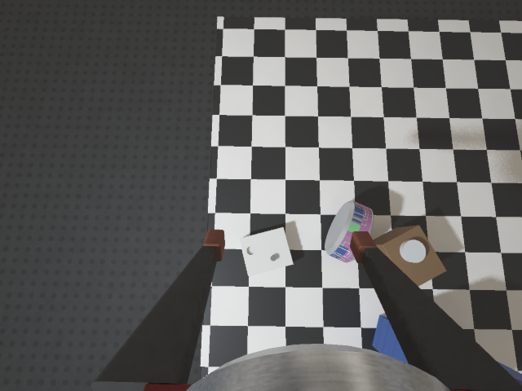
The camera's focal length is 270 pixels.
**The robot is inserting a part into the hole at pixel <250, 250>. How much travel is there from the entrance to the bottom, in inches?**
0.2 inches.

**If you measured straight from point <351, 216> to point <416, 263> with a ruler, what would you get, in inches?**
4.3 inches.

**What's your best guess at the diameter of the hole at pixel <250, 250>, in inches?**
0.5 inches.

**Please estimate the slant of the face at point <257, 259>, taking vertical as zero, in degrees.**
90 deg.

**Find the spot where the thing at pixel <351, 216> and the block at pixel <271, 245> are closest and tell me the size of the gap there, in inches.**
2.0 inches.

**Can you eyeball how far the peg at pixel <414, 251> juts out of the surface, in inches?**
0.4 inches.

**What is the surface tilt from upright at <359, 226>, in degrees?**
83 deg.

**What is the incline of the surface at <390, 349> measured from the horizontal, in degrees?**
90 deg.

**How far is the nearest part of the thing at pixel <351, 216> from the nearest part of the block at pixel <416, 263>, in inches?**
1.0 inches.

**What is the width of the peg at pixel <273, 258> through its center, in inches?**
0.3 inches.

